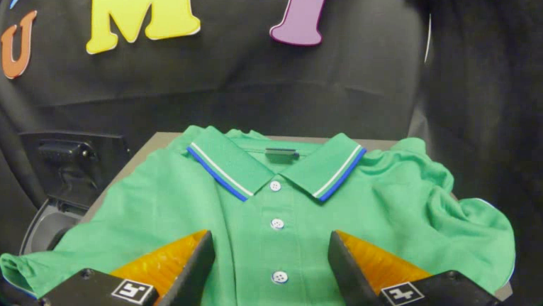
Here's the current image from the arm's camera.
Question: closest to cam between pixel (98, 130) and pixel (180, 25)?
A. pixel (98, 130) B. pixel (180, 25)
Answer: B.

Question: What depth would a depth sensor at the camera report for pixel (153, 129)?
A. 129.4 cm B. 257.6 cm C. 32.6 cm D. 65.0 cm
Answer: D.

Question: What's the depth to pixel (154, 72)?
A. 38.1 cm B. 54.3 cm C. 26.7 cm D. 18.8 cm
Answer: B.

Question: What is the distance between pixel (180, 25) and pixel (259, 132), measured point to point?
A. 20.2 cm B. 194.1 cm C. 91.2 cm D. 42.9 cm
Answer: D.

Question: Looking at this photo, what's the depth of pixel (140, 13)?
A. 8.3 cm B. 42.3 cm C. 24.6 cm D. 14.3 cm
Answer: B.

